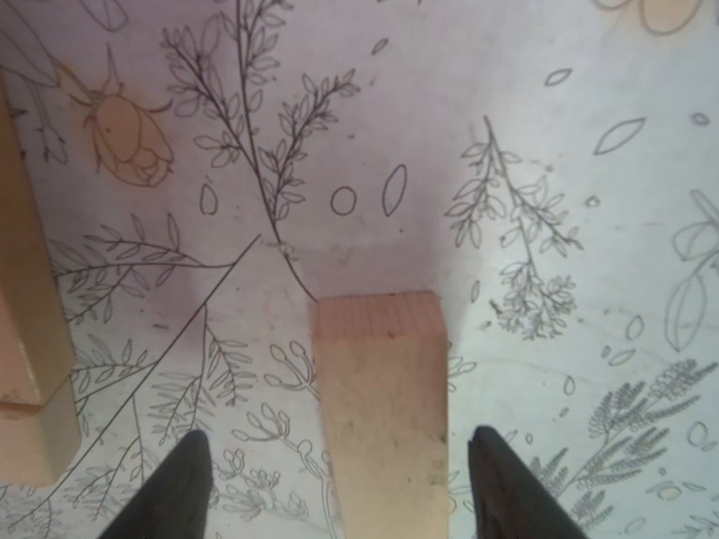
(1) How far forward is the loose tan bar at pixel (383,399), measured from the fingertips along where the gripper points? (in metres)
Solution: 0.006 metres
